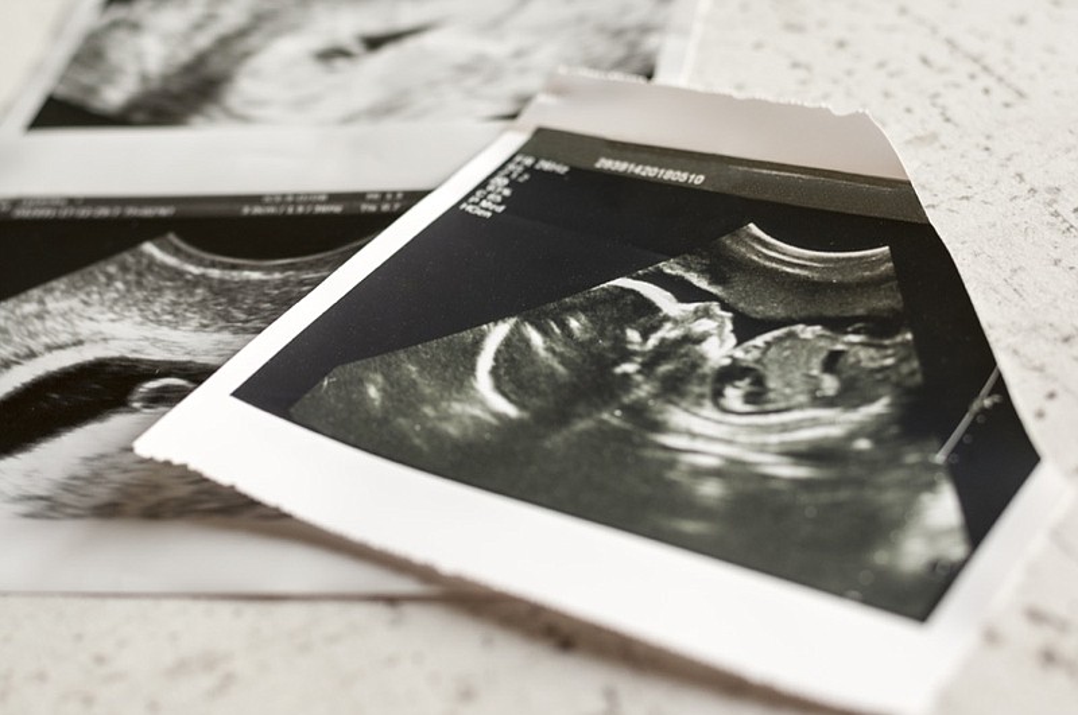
Operator: I'm curious how long the ultrasound photograph at (681, 373) is. Roughly is fine. Tell me briefly.
Robot: Somewhere around 4 in.
Operator: what is distance of the ultrasound photograph at (681, 373) to the camera
Roughly is fine. Tell me briefly.
Robot: 8 in, roughly.
